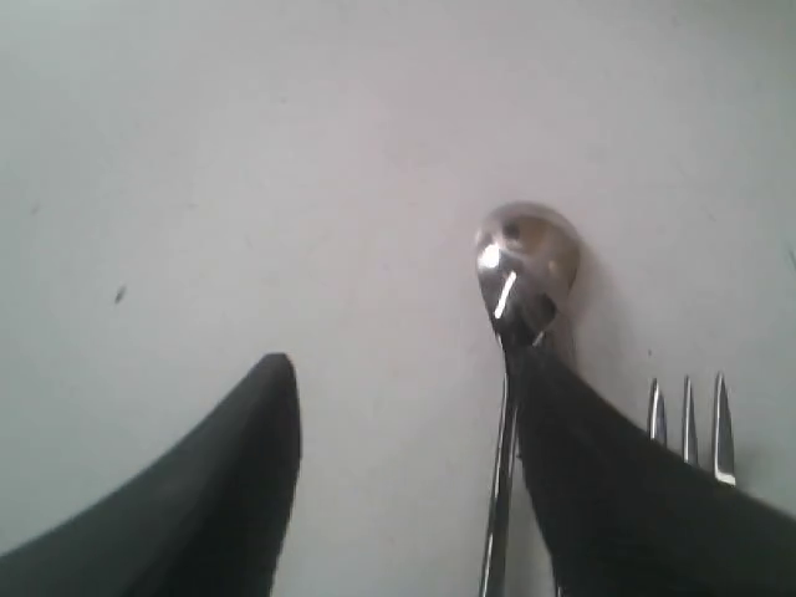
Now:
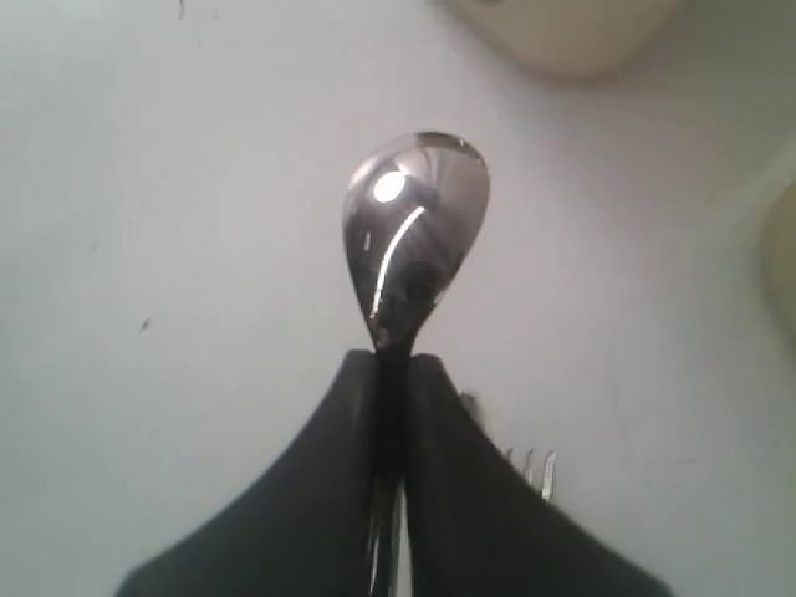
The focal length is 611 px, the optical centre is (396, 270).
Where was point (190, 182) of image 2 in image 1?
[123, 45]
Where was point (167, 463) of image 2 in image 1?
[141, 421]
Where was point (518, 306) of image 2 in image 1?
[596, 158]
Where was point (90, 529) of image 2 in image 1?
[54, 515]
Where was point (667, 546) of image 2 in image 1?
out of view
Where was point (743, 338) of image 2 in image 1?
out of view
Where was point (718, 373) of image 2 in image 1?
out of view
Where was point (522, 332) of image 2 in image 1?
[607, 193]
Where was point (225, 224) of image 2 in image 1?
[176, 96]
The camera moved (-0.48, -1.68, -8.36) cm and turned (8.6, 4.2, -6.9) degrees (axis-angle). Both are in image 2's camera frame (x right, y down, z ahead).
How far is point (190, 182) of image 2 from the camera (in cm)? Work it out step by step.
Same point in image 1: (123, 45)
Lens distortion: small
Corrected for the turn = (123, 45) rotated by (-8.6, -4.2, 6.9) degrees = (105, 106)
Disparity in x = 105 - 190 = -85 px
Pixels from centre = 105 - 396 = -291 px
Depth = (focal length × move right - pixels from centre × move ahead) / disparity = (611 × (-0.48) - (-291) × (-8.36)) / (-85) = (-293.28 - 2432.76) / (-85) = -2726.04 / (-85) = 32.1 cm
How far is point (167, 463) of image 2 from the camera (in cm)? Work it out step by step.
Same point in image 1: (141, 421)
Lens distortion: small
Corrected for the turn = (141, 421) rotated by (-8.6, -4.2, 6.9) degrees = (49, 492)
Disparity in x = 49 - 167 = -118 px
Pixels from centre = 49 - 396 = -347 px
Depth = (focal length × move right - pixels from centre × move ahead) / disparity = (611 × (-0.48) - (-347) × (-8.36)) / (-118) = (-293.28 - 2900.92) / (-118) = -3194.2 / (-118) = 27.1 cm
